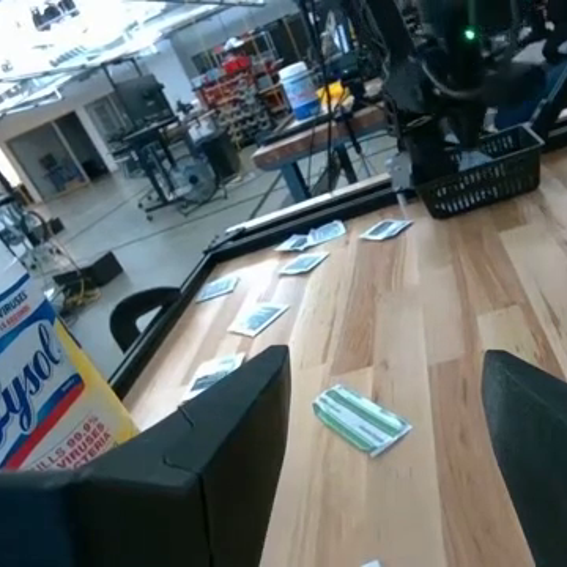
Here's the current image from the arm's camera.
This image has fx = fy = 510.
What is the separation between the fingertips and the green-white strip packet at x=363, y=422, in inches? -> It's 10 inches.
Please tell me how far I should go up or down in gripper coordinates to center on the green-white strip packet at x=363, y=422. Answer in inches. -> You'd move 6 inches down.
